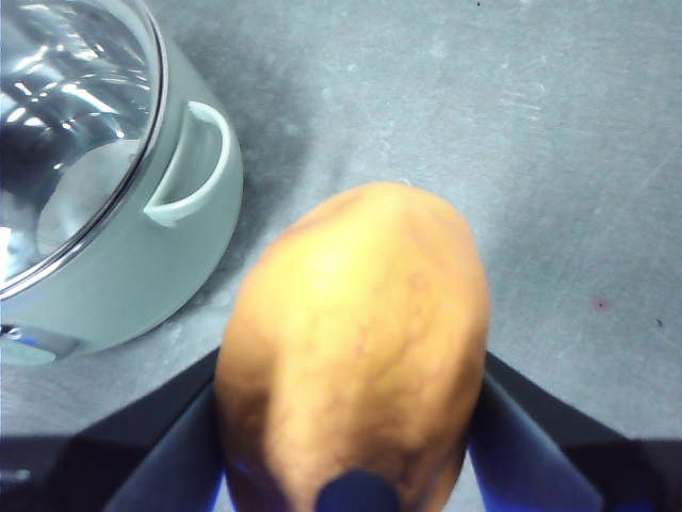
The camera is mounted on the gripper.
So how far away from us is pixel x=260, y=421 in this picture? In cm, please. 10.0 cm
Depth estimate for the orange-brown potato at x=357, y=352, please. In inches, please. 3.5 in
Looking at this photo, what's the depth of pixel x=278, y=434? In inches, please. 3.8 in
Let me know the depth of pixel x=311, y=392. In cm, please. 9.2 cm
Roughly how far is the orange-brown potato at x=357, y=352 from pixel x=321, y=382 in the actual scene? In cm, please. 0.9 cm
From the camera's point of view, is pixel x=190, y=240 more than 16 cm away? yep
